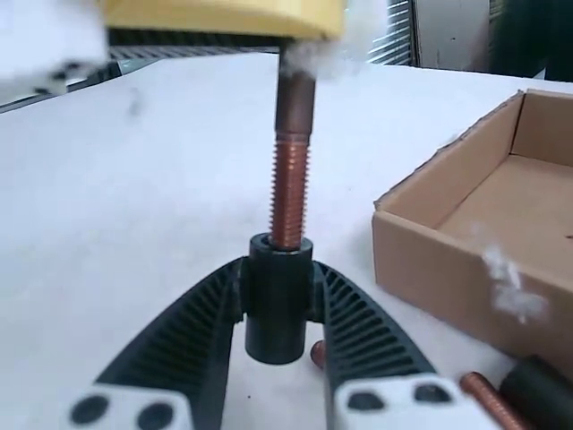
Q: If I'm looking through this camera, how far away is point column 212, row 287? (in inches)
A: 4.1 in, roughly.
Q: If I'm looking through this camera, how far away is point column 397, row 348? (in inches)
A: 3.3 in, roughly.
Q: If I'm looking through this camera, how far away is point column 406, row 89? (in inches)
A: 15.7 in, roughly.
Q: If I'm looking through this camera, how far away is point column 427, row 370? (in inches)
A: 3.0 in, roughly.
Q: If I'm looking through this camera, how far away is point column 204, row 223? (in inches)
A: 9.6 in, roughly.
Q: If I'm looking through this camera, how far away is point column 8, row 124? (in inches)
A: 18.5 in, roughly.
